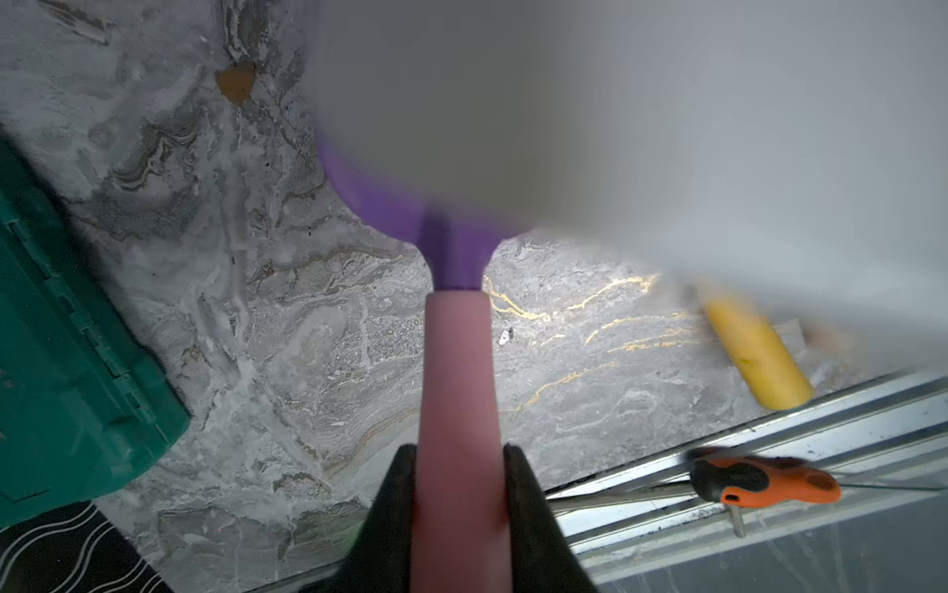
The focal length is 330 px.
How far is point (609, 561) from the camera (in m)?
0.262
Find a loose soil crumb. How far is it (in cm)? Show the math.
Location: (234, 81)
Edges: (221, 92), (256, 75)
Span in pixels = √((256 − 221)² + (92 − 75)²) = 39 px
True span ≈ 2.3 cm
Depth = focal length × true span ÷ span in pixels = 330 × 2.3 ÷ 39 = 19.5 cm
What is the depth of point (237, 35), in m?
0.192
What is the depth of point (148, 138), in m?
0.215
